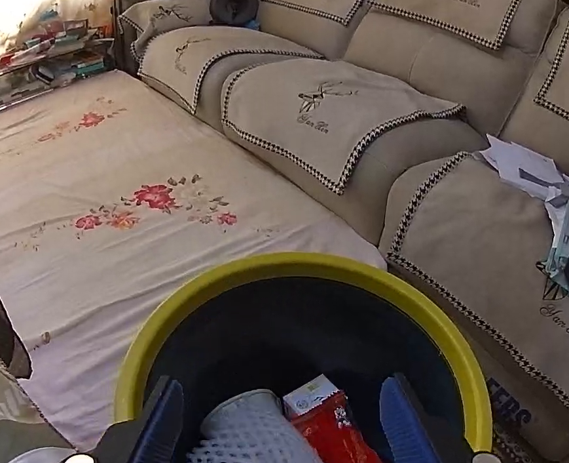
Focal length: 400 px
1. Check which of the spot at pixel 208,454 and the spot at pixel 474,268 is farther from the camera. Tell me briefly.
The spot at pixel 474,268, by depth.
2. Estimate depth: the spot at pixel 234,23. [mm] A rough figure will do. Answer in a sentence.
I'd say 1838 mm.
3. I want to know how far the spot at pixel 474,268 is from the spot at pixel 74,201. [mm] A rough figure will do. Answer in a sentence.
I get 1094 mm.
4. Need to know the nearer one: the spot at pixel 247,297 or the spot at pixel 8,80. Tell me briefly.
Closer: the spot at pixel 247,297
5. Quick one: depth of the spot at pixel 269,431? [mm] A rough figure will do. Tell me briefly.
275 mm, roughly.
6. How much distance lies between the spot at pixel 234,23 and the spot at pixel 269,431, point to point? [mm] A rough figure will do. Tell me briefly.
Around 1987 mm, point to point.
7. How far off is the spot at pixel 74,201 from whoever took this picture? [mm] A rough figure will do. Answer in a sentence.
It's 1109 mm away.
